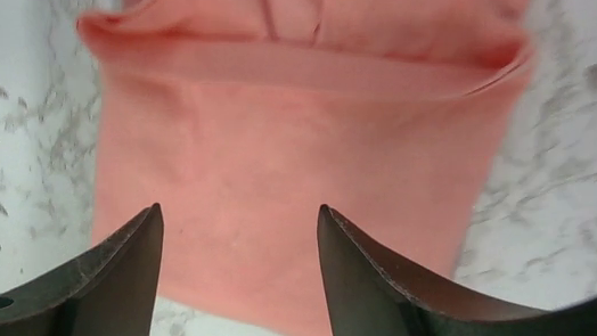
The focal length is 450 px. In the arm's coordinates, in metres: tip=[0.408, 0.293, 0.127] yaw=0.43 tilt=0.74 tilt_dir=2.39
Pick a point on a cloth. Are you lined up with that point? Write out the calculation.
Cloth: at (317, 44)
Spot straight below the gripper: (300, 163)
Error right in the image ≈ 0.006 m
Error up in the image ≈ 0.062 m
Image right, in the arm's axes = (cos(yaw), sin(yaw)) = (cos(0.43), sin(0.43)) = (0.909, 0.417)
Image up, in the arm's axes = (-sin(yaw), cos(yaw)) = (-0.417, 0.909)
Move = error right · image right + error up · image up = 0.006 · (0.909, 0.417) + 0.062 · (-0.417, 0.909) = (-0.020, 0.059) m
Target = tip + move = (0.408, 0.293) + (-0.020, 0.059) = (0.388, 0.352) m
Distance to move = √((-0.020)² + 0.059²) = 0.062 m
Lined up (within 0.02 m)? 0.062 ≥ 0.02, so no
